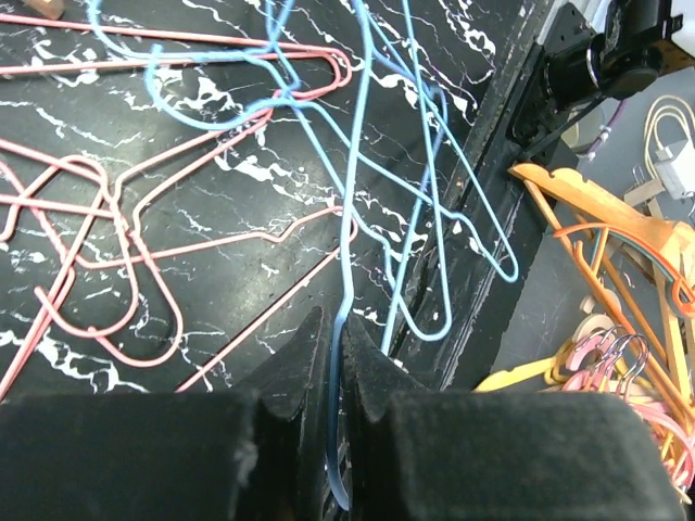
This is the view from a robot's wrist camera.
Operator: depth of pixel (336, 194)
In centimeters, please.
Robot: 38.4 centimeters.
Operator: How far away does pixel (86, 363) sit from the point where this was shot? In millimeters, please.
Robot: 300 millimeters.
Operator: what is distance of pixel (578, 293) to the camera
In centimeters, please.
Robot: 52.7 centimeters.
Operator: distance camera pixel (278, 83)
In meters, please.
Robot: 0.360 meters.
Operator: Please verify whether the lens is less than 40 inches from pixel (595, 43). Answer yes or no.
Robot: Yes.
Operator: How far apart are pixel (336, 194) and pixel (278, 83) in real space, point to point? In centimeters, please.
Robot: 10.6 centimeters.
